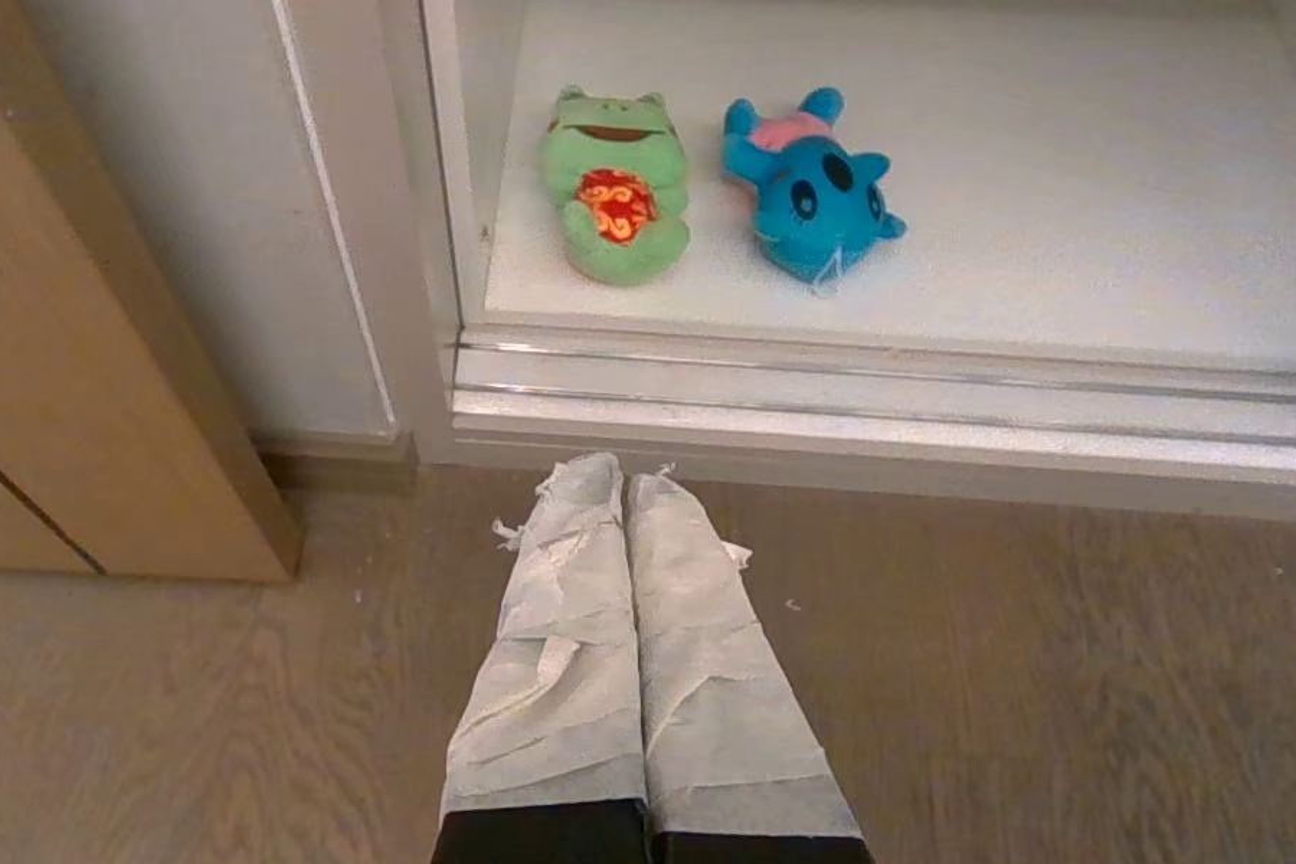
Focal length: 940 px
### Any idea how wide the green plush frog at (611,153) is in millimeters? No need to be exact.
115

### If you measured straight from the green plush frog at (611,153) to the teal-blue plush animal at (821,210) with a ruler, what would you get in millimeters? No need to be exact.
176

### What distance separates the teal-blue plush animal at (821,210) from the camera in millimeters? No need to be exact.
730

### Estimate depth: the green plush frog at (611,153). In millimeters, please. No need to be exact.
767

